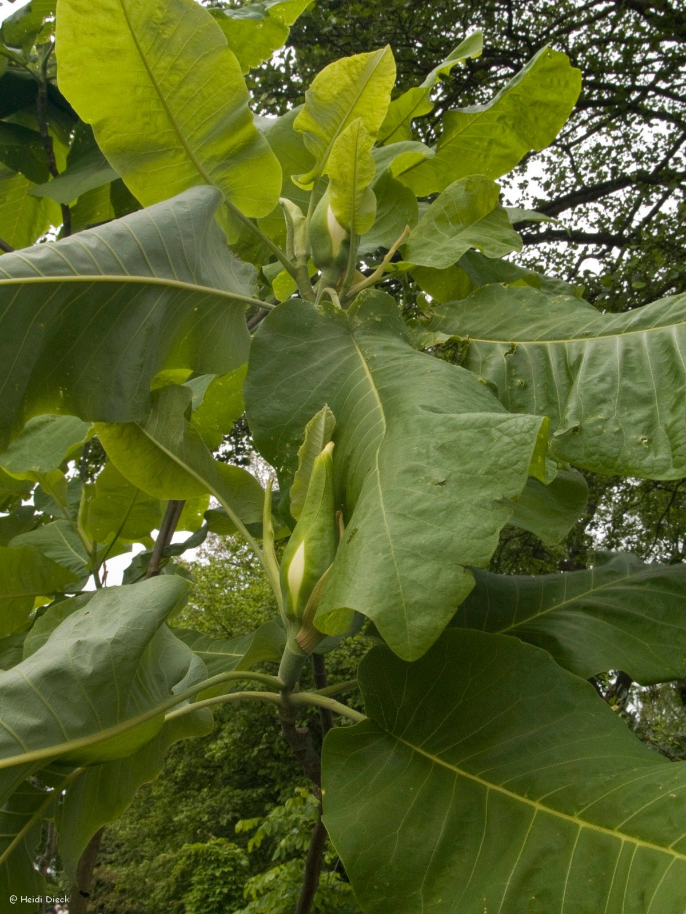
Planning a pinch grasp on the green bud sheath at (310, 538): how wide is it?
A. 0.3 inches
B. 0.6 inches
C. 2.3 inches
D. 1.2 inches
D.
width check, the drooping leaf at (390, 460) vs 9 inches: is it wider
A. Yes
B. No
B.
What does the green bud sheath at (310, 538) measure lengthwise?
A. 4.9 inches
B. 9.7 inches
A.
